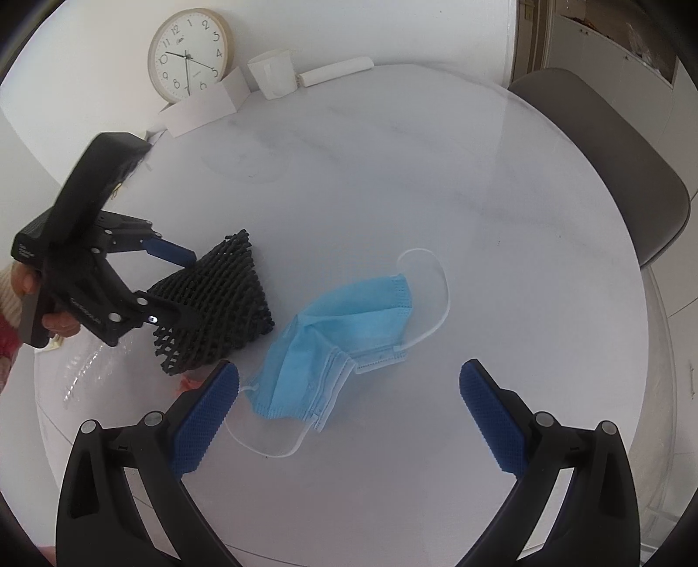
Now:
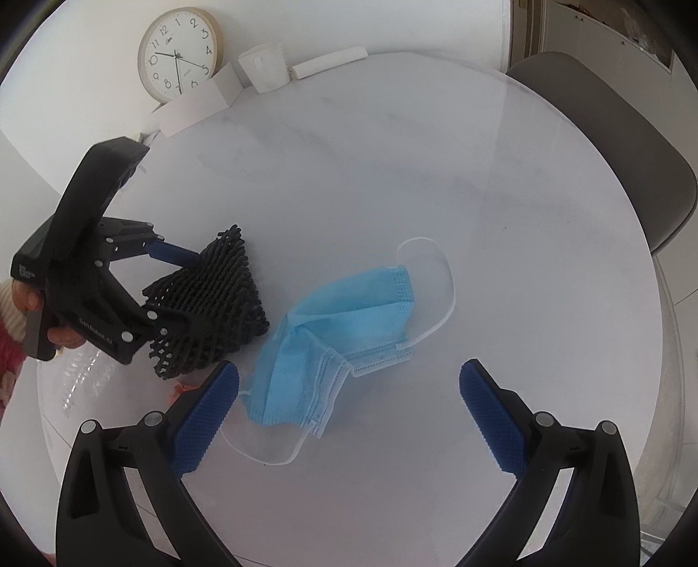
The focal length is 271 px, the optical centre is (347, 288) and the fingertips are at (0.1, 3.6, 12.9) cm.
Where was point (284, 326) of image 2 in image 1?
[295, 325]
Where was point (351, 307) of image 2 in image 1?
[356, 310]
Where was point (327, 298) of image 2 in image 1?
[335, 302]
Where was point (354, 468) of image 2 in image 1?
[352, 462]
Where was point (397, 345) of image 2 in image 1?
[395, 347]
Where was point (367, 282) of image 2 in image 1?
[371, 288]
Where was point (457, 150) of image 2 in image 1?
[457, 163]
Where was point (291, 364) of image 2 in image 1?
[299, 361]
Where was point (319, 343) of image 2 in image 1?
[326, 342]
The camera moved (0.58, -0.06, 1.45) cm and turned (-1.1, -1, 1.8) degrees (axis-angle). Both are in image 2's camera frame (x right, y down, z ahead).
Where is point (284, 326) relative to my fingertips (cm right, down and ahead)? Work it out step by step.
In image 1: (295, 325)
Lens distortion: small
With the camera's turn undone = (295, 325) rotated by (1.1, 1, -1.8) degrees = (301, 321)
Shift in x = 301 − 284 = 17 px
Pixels from centre = 301 − 347 = -46 px
Depth = (focal length × move right − pixels from centre × move ahead) ÷ shift = (271 × 0.58 − (-46) × 1.45) ÷ 17 = (157.18 − (-66.7)) ÷ 17 = 223.88 ÷ 17 = 13.2 cm
Right of the camera = (x − centre x) × depth ÷ focal length = (284 − 347) × 13.2 ÷ 271 = -3.1 cm
Down from the camera = (y − centre y) × depth ÷ focal length = (326 − 288) × 13.2 ÷ 271 = 1.9 cm
Offset = (right, down, depth) − fingertips = (-3.1, 1.9, 13.2) − (0.1, 3.6, 12.9) = (-3.2, -1.7, 0.3) cm
Would closing now pinch that exact spot? maybe
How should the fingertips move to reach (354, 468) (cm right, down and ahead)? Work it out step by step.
In image 1: (352, 462)
Lens distortion: too large to triangulate
Depth by eye ≈ 15.4 cm
Right of the camera ≈ 0.5 cm
Down from the camera ≈ 12.3 cm
Offset = (right, down, depth) − fingertips = (0.5, 12.3, 15.4) − (0.1, 3.6, 12.9) = (0.4, 8.7, 2.5) cm
Would closing now pinch that exact spot? no
